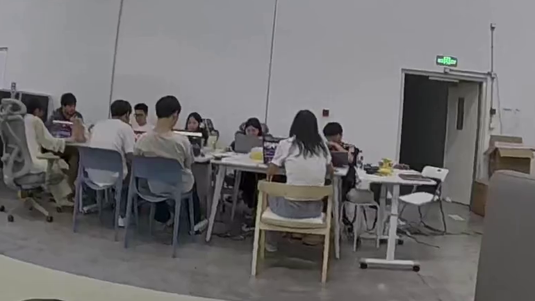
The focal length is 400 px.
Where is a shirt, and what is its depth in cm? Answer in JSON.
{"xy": [153, 142], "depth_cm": 291.6}
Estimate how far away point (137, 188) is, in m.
3.110
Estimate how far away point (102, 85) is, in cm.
592.0
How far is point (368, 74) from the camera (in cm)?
612.7
